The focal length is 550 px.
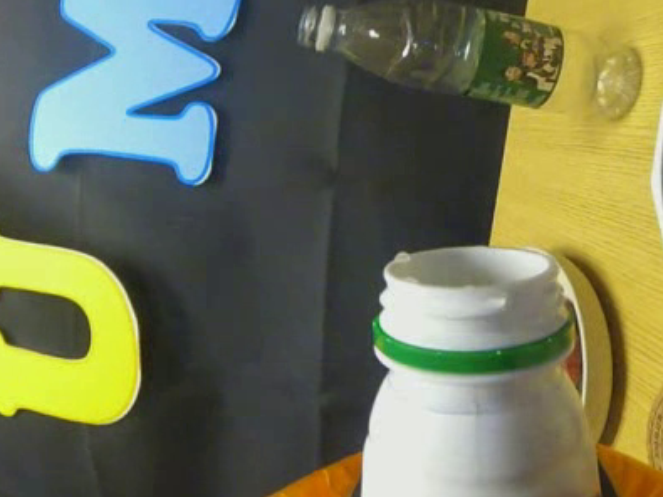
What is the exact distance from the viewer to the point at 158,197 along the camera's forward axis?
71.1cm

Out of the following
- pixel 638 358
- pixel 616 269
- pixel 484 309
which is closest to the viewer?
pixel 484 309

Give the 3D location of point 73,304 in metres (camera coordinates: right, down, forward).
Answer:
(-0.383, 0.091, 0.737)

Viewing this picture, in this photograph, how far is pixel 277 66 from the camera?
2.209 feet

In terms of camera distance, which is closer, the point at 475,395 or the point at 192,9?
the point at 475,395

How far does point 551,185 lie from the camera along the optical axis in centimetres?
44.2

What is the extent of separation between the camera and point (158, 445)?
2.478 ft

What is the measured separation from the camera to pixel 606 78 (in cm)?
29.4

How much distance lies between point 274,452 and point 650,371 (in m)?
0.61

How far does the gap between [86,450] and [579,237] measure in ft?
2.62

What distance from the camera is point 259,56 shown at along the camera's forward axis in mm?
674

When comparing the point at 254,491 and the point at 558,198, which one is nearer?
the point at 558,198

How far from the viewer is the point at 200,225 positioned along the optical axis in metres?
0.71

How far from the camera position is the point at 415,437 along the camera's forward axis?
0.319 feet

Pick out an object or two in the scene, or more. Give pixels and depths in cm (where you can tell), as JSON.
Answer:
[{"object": "clear water bottle", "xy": [457, 54]}, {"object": "small white plastic juice bottle", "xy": [480, 450], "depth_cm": 9.1}]

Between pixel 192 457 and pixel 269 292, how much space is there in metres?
0.32

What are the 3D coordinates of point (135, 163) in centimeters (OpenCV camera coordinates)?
(-27.2, -12.5, 70.9)

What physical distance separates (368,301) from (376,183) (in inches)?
6.71
